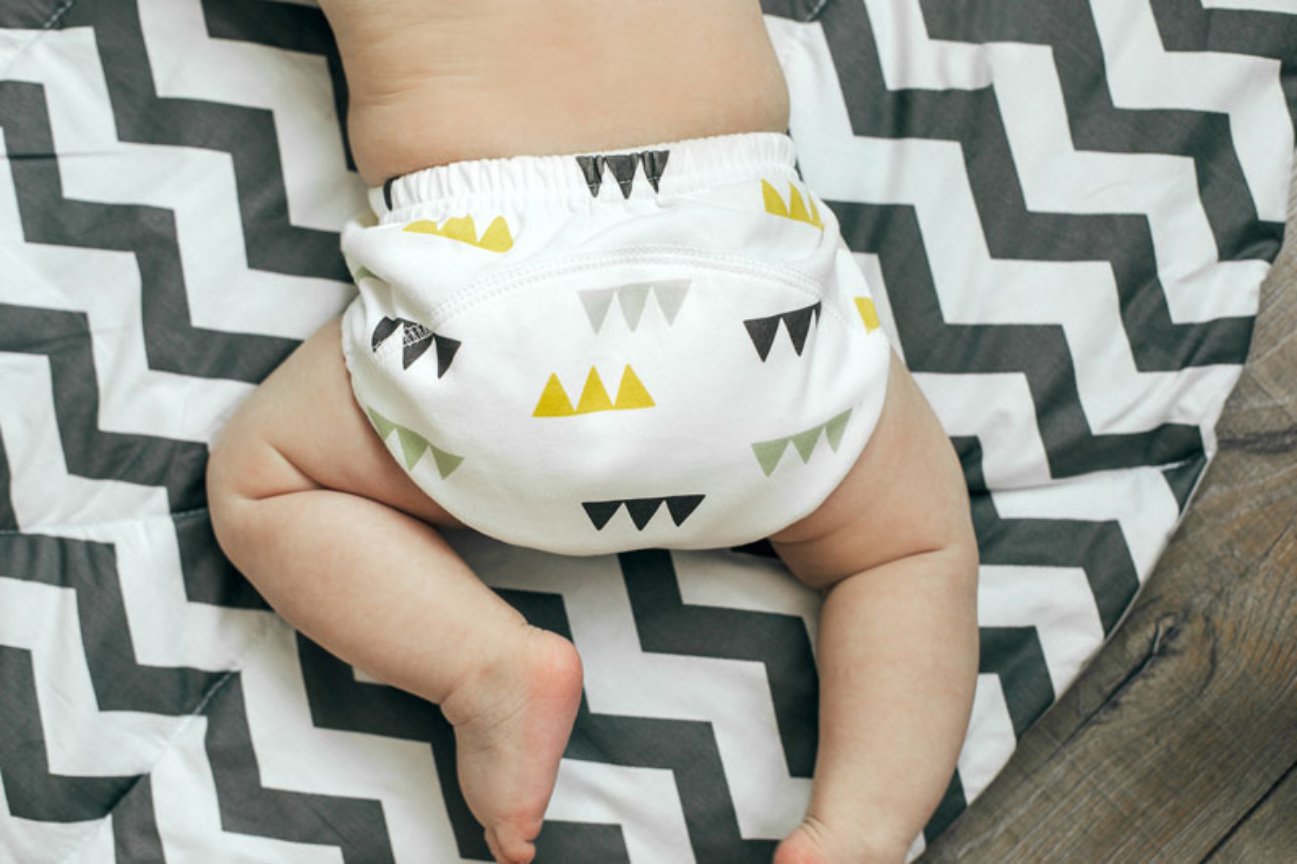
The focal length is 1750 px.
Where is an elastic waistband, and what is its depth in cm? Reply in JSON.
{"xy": [590, 175], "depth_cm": 71.5}
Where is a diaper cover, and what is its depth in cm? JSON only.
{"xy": [615, 342], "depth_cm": 69.3}
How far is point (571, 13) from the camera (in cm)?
71.6
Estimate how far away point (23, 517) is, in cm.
79.3
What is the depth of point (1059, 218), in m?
0.84
